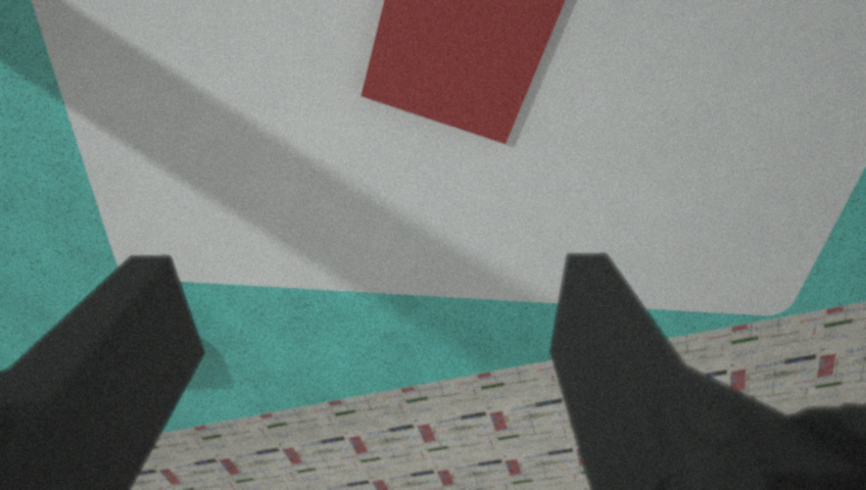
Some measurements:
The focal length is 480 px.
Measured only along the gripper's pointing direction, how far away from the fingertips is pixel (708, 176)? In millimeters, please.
253 mm along the approach axis.
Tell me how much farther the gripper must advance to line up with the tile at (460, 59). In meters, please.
Estimated 0.255 m.
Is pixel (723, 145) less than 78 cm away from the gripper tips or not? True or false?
True
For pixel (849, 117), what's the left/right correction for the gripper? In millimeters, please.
Should be 289 mm right.
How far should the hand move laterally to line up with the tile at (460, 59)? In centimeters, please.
For the tile at (460, 59): 2.9 cm right.
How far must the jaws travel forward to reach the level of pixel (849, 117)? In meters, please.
0.252 m along the approach axis.
